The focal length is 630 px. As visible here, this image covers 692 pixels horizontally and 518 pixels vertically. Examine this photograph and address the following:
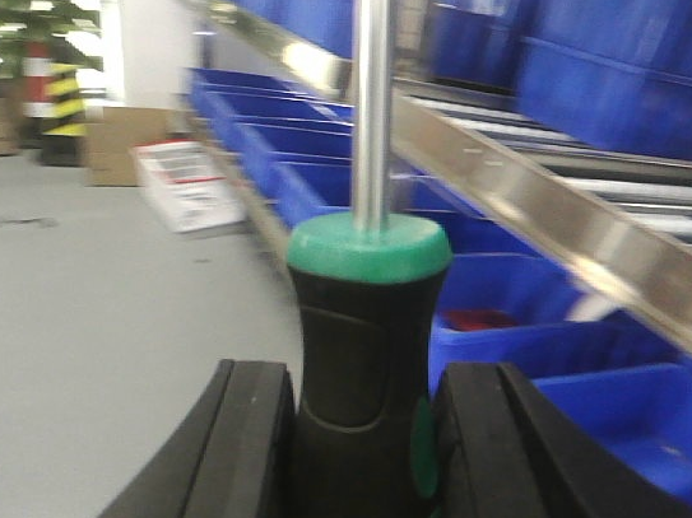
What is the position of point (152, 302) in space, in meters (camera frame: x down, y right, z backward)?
(0.142, -0.639, -2.119)

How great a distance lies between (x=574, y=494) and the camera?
0.245 ft

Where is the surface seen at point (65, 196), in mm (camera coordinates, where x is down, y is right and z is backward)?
(-276, -1226, -2817)

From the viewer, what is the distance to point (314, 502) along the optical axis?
0.343 ft

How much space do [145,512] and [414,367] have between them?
46 millimetres

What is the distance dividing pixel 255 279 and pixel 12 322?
0.772m

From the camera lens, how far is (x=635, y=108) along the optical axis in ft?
3.786

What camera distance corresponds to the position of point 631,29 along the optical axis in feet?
3.670

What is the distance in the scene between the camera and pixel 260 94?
2.869 m

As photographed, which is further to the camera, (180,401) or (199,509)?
(180,401)

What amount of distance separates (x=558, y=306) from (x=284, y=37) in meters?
0.946

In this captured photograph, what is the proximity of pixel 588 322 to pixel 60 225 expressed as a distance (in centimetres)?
207.9

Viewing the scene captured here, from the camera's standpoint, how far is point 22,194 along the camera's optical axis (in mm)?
2803

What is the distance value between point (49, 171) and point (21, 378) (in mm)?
1621

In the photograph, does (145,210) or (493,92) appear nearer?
(493,92)

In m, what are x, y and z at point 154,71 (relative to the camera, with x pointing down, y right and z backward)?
(-0.931, -0.946, -3.148)

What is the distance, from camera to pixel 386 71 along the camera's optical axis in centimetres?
10.2

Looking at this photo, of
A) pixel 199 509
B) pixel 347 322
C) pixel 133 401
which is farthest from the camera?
pixel 133 401

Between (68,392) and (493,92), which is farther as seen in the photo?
(68,392)

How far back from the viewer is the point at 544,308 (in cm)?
155.0

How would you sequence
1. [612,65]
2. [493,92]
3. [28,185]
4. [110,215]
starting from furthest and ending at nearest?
[28,185] → [110,215] → [493,92] → [612,65]

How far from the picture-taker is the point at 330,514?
4.12 inches

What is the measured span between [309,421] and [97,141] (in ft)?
10.073
